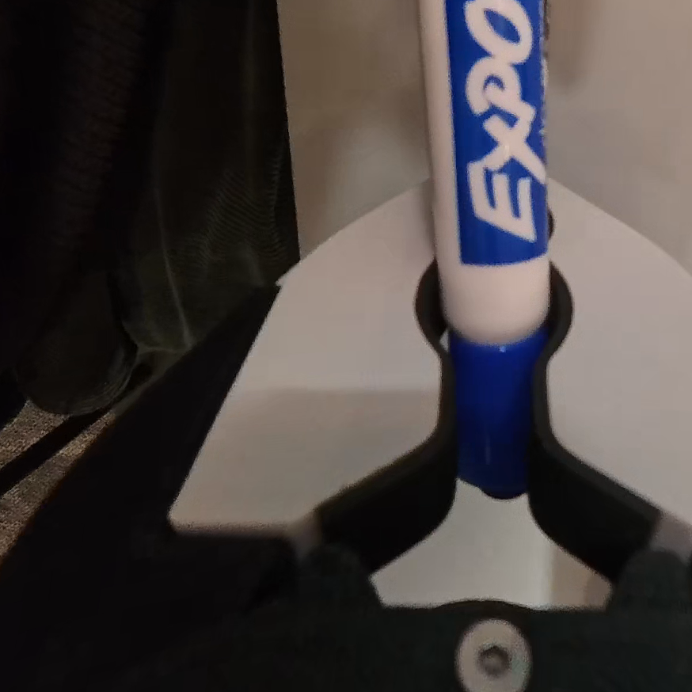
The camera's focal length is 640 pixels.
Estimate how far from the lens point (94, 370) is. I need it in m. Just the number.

0.319

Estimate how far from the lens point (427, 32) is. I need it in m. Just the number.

0.079

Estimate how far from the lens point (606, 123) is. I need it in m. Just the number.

0.155

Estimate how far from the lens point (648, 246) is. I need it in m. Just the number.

0.096

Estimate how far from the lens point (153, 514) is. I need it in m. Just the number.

0.076

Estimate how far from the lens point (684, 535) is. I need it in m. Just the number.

0.063

